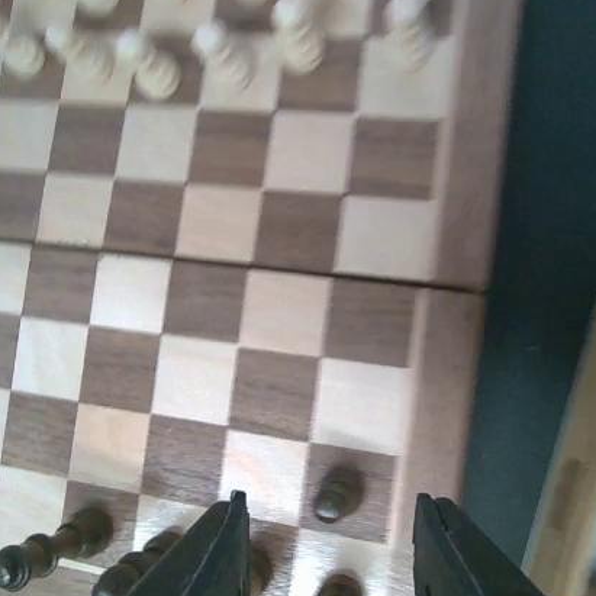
In reality, the small pawn @ (213, 47) is 13 millimeters wide.
